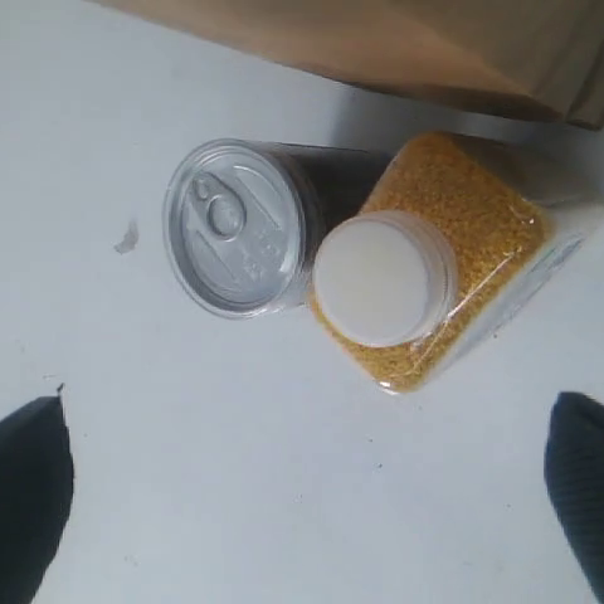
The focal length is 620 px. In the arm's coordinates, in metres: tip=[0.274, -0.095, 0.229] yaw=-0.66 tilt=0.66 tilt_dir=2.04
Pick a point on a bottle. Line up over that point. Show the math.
Bottle: at (428, 264)
Going straight down, the gripper lands at: (566, 306)
Gap right in the picture: about -0.003 m
Gap up in the picture: about 0.030 m
Picture right, in the arm's axes = (cos(yaw), sin(yaw)) = (cos(-0.66), sin(-0.66)) = (0.790, -0.613)
Picture up, in the arm's axes = (-sin(yaw), cos(yaw)) = (0.613, 0.790)
Move = gap right * picture right + gap up * picture up = -0.003 * (0.790, -0.613) + 0.030 * (0.613, 0.790) = (0.016, 0.026) m
Target = tip + move = (0.274, -0.095) + (0.016, 0.026) = (0.290, -0.069) m
Length of the move = sqrt(0.016^2 + 0.026^2) = 0.031 m
Lined up already (within 0.02 m)? 0.031 >= 0.02, so no
